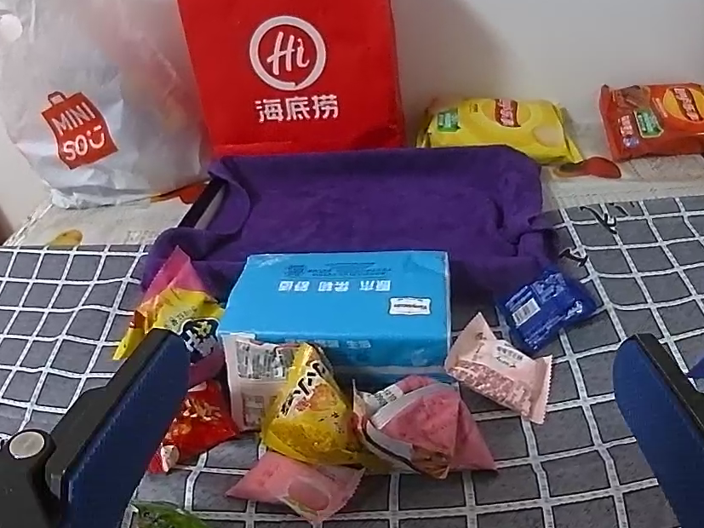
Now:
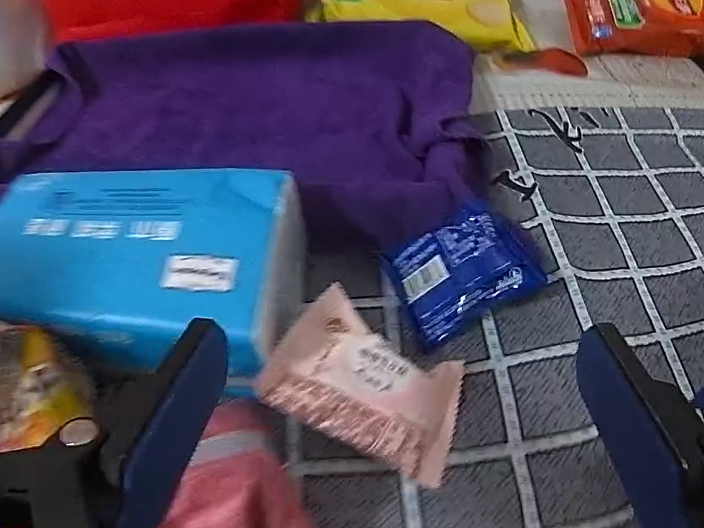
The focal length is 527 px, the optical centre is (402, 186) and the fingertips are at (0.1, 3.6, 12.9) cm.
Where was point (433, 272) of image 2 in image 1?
[530, 308]
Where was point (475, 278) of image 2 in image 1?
[555, 309]
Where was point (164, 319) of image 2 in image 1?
[394, 332]
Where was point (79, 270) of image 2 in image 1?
[328, 309]
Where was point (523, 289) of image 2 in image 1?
[583, 315]
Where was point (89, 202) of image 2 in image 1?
[318, 271]
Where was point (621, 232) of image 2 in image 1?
[642, 282]
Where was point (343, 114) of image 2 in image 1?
[454, 216]
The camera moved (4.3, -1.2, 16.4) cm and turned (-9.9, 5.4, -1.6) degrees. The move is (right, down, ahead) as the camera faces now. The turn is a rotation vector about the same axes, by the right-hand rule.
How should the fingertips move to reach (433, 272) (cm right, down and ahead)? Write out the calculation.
Same point in image 1: (530, 308)
Lens distortion: too large to triangulate
Depth ~ 22.8 cm
Right of the camera = (x - centre x) * depth / focal length = (433 - 402) * 22.8 / 527 = 1.3 cm
Down from the camera = (y - centre y) * depth / focal length = (272 - 186) * 22.8 / 527 = 3.7 cm
Offset = (right, down, depth) - fingertips = (1.3, 3.7, 22.8) - (0.1, 3.6, 12.9) = (1.2, 0.1, 9.9) cm
Between the fingers? no
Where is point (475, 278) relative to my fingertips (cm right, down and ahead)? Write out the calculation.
Same point in image 1: (555, 309)
Lens distortion: too large to triangulate
Depth ~ 21.7 cm
Right of the camera = (x - centre x) * depth / focal length = (475 - 402) * 21.7 / 527 = 3.0 cm
Down from the camera = (y - centre y) * depth / focal length = (278 - 186) * 21.7 / 527 = 3.8 cm
Offset = (right, down, depth) - fingertips = (3.0, 3.8, 21.7) - (0.1, 3.6, 12.9) = (2.9, 0.2, 8.8) cm
Between the fingers? no
